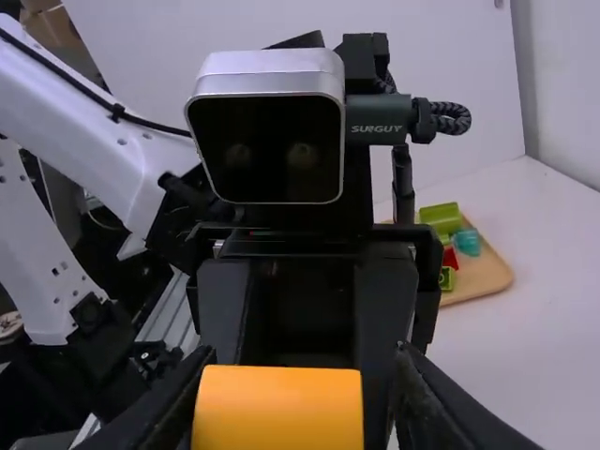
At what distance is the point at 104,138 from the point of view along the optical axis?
223 millimetres

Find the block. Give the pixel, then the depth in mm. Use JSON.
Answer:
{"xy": [277, 409], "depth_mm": 68}

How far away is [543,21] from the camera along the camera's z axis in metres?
0.64

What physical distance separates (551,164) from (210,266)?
2.716 ft

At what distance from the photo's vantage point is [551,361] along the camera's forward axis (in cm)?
37.0

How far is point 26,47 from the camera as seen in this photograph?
23.5cm

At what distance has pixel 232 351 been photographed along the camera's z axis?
10.5cm

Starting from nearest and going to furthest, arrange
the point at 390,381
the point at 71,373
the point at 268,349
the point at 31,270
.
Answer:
the point at 390,381, the point at 268,349, the point at 31,270, the point at 71,373

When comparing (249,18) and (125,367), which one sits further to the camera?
(249,18)

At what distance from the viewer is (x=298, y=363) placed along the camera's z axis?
0.14 meters

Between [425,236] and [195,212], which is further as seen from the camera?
[195,212]

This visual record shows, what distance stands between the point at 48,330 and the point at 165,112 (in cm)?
51.3

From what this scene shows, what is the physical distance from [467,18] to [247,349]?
30.33 inches

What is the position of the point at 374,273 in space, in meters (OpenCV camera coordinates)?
(0.024, 0.015, 0.122)

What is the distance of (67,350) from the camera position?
34.9 centimetres

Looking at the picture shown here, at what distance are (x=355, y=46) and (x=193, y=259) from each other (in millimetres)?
98

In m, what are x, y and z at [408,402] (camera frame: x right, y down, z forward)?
(0.024, 0.039, 0.083)

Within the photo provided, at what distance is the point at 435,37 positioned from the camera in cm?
68.2
